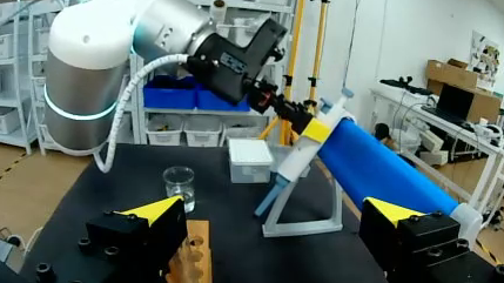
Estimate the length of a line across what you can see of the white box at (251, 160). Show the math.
True span ≈ 10.8 cm
Edges: (229, 160), (273, 160)
Span in the image = 273 - 229 = 44 px
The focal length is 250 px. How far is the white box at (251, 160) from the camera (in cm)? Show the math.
Depth = focal length * true span / span in the image = 250 * 10.8 / 44 = 61.4 cm
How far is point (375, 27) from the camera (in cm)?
256.2
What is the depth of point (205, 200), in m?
0.526
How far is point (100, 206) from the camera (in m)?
0.420
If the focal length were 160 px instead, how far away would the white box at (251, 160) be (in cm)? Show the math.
Depth = focal length * true span / span in the image = 160 * 10.8 / 44 = 39.3 cm
